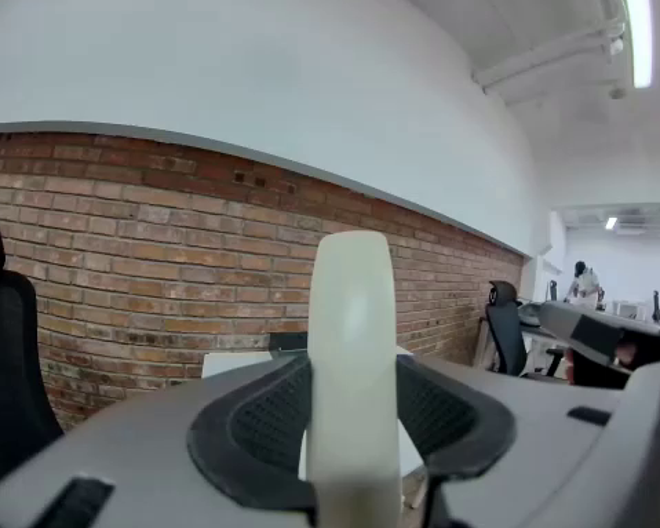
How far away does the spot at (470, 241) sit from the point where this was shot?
55.2in or so.
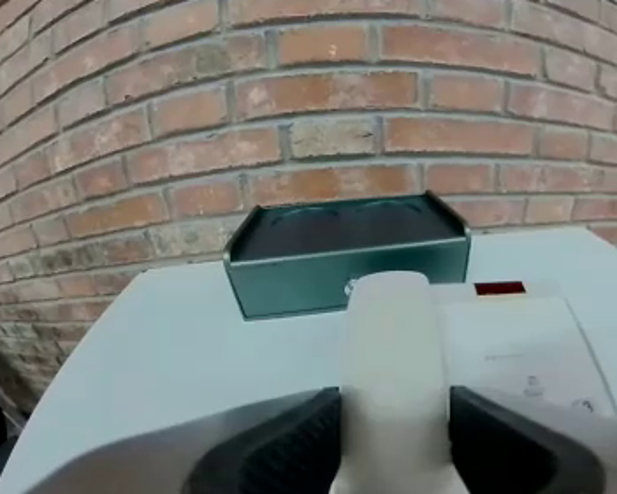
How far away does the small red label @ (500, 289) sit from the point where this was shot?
5.9in or so.
